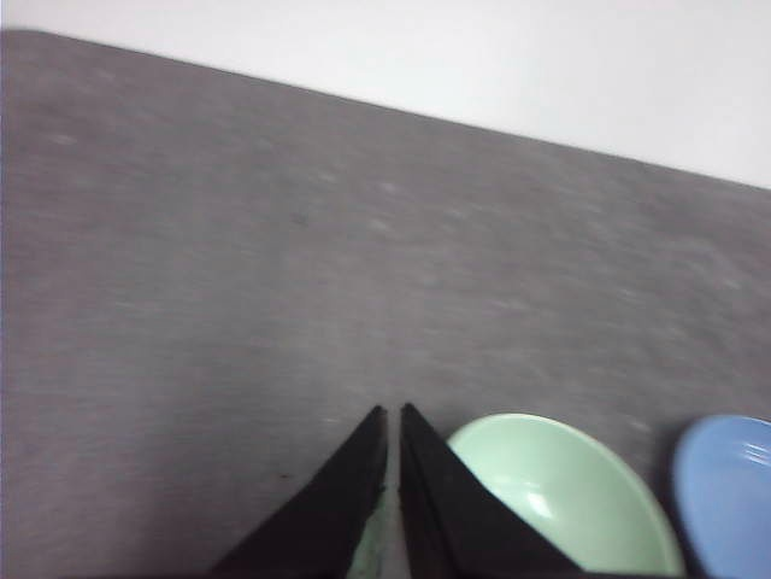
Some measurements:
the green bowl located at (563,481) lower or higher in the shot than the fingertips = lower
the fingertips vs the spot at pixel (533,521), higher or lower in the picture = higher
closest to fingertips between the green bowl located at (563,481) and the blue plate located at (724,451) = green bowl
